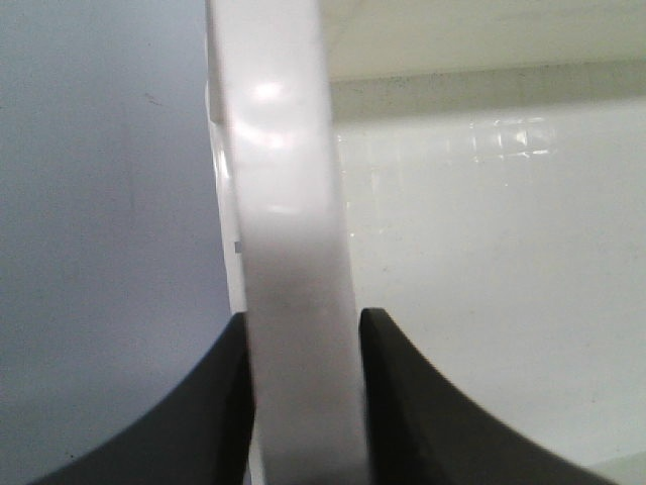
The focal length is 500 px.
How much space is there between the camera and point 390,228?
0.975ft

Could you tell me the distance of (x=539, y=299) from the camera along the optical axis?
30.8 centimetres

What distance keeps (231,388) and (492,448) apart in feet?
0.134

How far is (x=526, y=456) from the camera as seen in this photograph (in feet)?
0.212

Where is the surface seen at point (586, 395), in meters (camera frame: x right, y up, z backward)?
(0.170, -0.108, -0.309)

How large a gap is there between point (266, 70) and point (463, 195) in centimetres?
24.5

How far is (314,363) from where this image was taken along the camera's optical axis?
3.26 inches

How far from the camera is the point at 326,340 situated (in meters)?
0.083

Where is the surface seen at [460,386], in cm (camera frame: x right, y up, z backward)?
(8.1, -9.0, -27.2)

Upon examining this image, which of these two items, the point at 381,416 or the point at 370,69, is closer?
the point at 381,416

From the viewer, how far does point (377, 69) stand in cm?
27.7

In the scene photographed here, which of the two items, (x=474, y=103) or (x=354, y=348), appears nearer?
(x=354, y=348)

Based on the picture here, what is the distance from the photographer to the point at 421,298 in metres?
0.294

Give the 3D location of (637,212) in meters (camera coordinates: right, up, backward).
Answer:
(0.210, 0.005, -0.324)

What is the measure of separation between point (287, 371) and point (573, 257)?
28.6cm

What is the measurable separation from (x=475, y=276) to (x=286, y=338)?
24.4 centimetres

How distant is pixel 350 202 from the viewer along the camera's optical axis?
11.78 inches

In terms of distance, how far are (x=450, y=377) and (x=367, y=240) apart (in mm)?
87

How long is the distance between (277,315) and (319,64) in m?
0.042

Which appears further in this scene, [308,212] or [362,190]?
[362,190]

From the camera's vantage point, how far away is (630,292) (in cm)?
31.7
